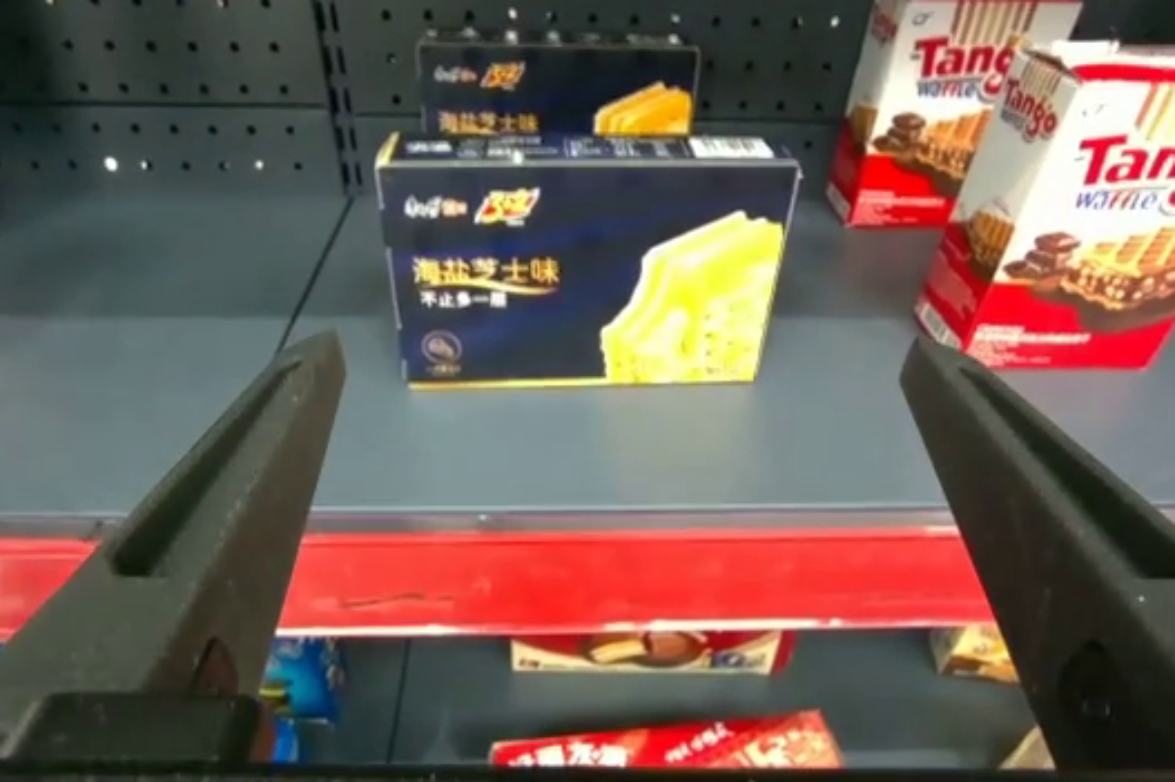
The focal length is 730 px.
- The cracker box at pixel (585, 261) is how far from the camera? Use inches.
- 11.3 inches
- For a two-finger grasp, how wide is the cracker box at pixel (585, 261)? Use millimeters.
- 105 millimeters
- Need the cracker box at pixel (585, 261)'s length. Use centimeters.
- 15.6 centimeters
